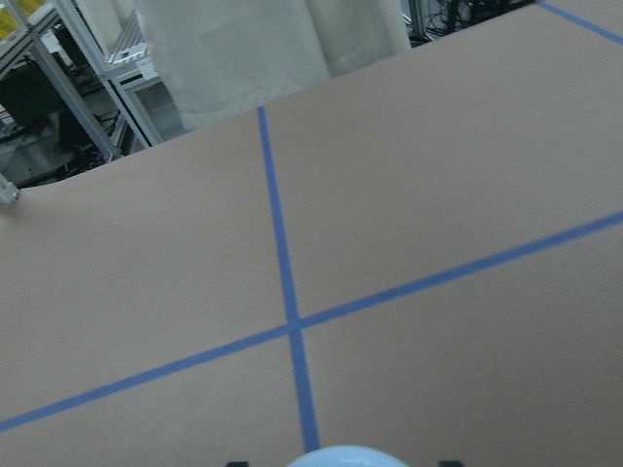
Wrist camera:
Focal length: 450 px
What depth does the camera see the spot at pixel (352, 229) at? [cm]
about 40.8 centimeters
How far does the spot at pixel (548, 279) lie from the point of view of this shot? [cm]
about 31.0 centimeters
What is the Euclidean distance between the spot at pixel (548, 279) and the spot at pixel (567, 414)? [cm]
about 9.3 centimeters
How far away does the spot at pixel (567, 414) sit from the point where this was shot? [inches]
about 10.0 inches
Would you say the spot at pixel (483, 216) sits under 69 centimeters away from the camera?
yes
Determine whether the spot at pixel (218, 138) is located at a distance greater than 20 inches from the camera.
yes
